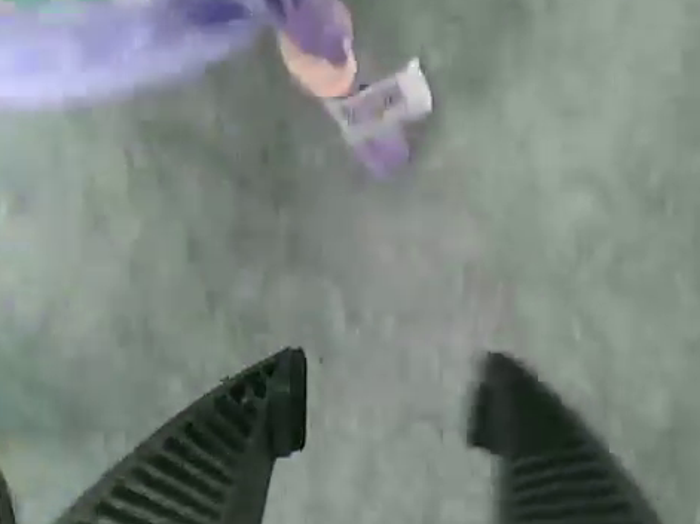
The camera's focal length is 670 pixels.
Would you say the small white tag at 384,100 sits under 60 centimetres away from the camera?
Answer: yes
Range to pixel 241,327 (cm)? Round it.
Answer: around 27 centimetres
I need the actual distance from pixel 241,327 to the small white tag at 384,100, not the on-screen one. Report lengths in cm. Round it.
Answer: around 11 centimetres
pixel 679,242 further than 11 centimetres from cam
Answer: yes
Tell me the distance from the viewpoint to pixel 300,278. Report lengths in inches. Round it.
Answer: around 11 inches
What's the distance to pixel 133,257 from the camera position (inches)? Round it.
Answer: around 11 inches
